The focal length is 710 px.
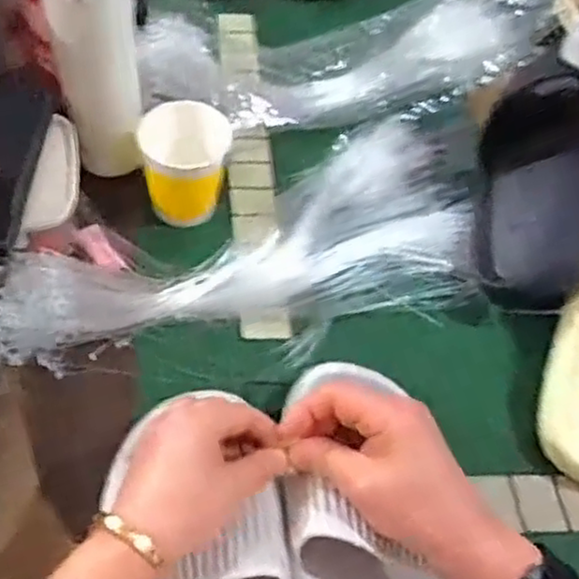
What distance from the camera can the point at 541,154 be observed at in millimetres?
601

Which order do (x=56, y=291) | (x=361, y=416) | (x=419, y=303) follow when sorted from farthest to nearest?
(x=419, y=303)
(x=56, y=291)
(x=361, y=416)

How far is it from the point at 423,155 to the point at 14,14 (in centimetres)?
38.1

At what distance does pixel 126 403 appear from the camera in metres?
0.516

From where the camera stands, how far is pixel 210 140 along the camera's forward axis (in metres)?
0.565

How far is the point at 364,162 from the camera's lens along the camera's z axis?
644 mm

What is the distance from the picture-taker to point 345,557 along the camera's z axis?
44.8cm

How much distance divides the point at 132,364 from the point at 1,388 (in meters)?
0.098

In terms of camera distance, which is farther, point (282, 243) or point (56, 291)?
point (282, 243)

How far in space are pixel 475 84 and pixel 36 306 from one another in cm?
47.7

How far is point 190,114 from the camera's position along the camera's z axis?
55.9 cm

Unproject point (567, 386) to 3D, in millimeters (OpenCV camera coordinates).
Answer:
(197, 71, 542)

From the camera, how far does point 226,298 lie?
552 mm

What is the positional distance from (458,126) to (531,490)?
33.7 centimetres

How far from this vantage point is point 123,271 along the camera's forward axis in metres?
0.554

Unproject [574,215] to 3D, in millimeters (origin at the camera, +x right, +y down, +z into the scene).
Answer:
(206, -53, 559)

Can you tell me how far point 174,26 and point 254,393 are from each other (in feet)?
1.228

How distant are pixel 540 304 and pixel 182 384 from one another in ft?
0.910

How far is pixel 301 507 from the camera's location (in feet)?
1.399

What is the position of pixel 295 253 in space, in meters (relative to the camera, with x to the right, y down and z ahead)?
(0.003, -0.029, 0.590)

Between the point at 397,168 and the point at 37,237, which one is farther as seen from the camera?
the point at 397,168

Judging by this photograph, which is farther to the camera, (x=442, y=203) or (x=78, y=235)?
(x=442, y=203)

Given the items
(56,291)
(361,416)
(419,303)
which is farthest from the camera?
(419,303)
